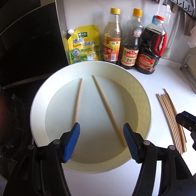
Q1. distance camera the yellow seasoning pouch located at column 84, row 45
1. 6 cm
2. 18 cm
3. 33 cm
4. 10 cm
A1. 3

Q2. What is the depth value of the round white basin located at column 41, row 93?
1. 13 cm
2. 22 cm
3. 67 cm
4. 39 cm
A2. 2

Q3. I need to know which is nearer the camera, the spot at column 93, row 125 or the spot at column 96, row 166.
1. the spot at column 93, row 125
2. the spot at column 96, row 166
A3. 2

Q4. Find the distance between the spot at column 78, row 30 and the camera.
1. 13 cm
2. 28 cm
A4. 2

